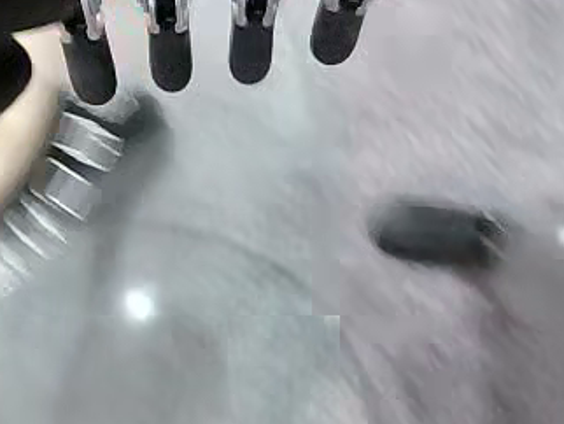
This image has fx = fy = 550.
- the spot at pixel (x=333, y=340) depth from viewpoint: 666 millimetres
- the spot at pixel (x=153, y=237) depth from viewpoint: 707 millimetres
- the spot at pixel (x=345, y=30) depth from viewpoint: 187 millimetres
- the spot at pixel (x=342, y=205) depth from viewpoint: 674 millimetres
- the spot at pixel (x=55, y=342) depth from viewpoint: 719 millimetres
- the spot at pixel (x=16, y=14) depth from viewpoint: 59 millimetres
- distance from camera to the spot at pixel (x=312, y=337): 670 millimetres
